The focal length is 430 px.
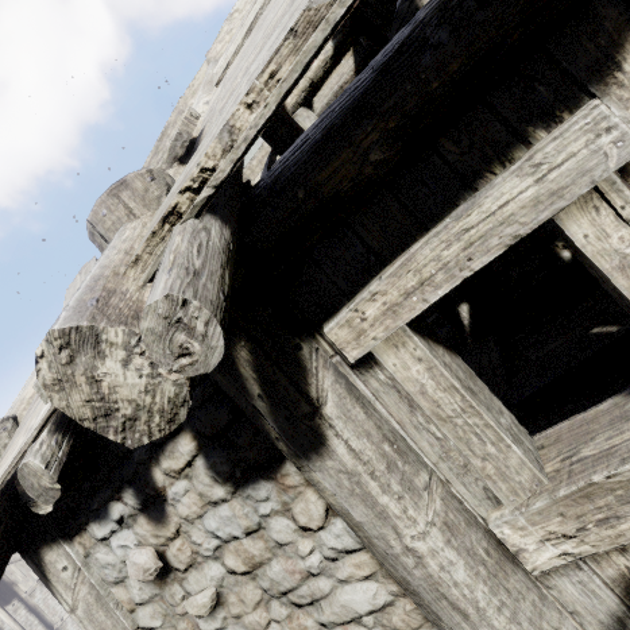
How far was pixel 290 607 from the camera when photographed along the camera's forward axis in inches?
103

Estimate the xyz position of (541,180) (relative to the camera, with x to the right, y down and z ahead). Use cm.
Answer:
(82, -50, 166)

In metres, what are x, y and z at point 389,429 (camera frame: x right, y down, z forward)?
(0.35, 0.56, 2.17)

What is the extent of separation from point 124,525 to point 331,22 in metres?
3.15

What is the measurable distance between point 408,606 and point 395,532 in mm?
600

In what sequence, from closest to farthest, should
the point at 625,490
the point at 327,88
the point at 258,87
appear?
the point at 258,87
the point at 625,490
the point at 327,88

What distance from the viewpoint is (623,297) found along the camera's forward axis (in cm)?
184

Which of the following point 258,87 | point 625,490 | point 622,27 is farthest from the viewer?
point 625,490

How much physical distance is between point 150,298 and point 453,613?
205 centimetres

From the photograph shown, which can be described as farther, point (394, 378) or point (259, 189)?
point (394, 378)

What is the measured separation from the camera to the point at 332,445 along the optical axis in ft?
6.68

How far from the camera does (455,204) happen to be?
188cm

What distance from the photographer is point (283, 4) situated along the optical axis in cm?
247

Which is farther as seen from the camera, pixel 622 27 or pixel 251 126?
pixel 622 27

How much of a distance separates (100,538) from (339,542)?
72.7 inches

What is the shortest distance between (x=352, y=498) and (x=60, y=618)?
1411 inches

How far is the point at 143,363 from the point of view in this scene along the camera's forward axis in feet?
4.64

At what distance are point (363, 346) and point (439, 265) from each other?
50 centimetres

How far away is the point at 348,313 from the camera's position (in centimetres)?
204

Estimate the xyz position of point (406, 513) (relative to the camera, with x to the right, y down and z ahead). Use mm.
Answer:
(415, 919, 2047)

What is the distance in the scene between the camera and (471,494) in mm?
2207

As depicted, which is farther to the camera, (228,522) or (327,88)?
(327,88)

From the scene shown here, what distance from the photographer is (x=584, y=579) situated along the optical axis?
215cm
